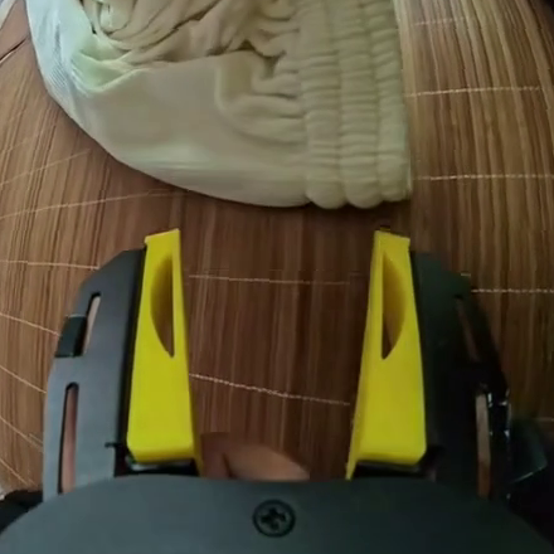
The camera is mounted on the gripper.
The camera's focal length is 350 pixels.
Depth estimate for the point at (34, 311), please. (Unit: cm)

41.5 centimetres

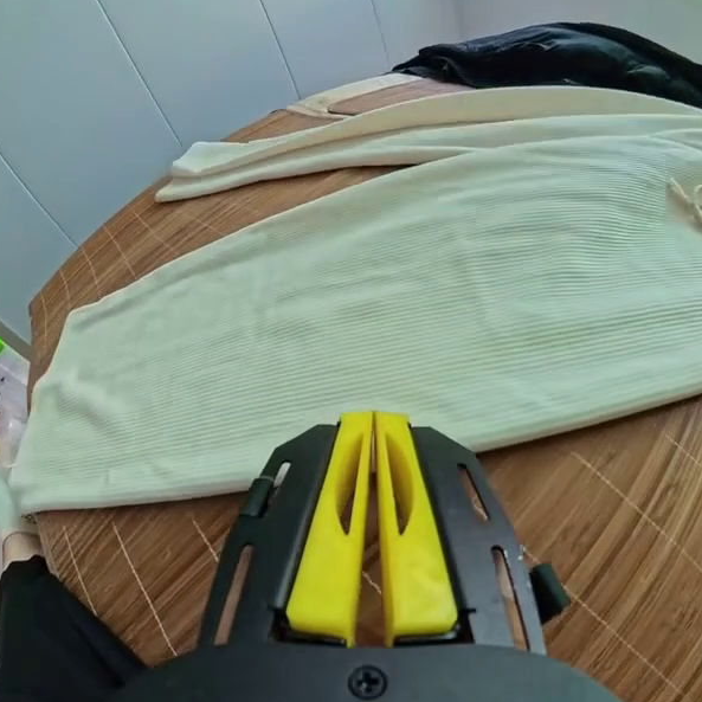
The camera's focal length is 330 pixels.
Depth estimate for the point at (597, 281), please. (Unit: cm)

25.1 centimetres

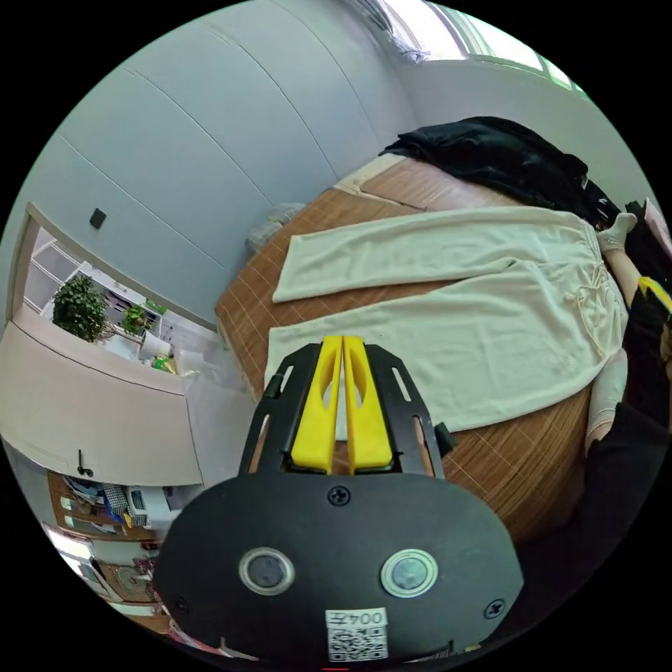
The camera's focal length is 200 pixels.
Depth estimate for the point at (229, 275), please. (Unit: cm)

147.0 centimetres

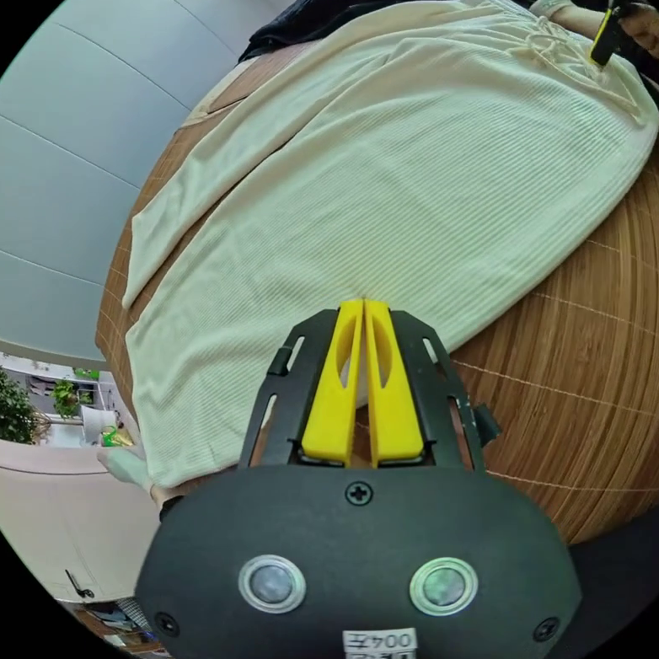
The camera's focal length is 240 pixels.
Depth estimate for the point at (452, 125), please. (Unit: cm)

18.0 centimetres

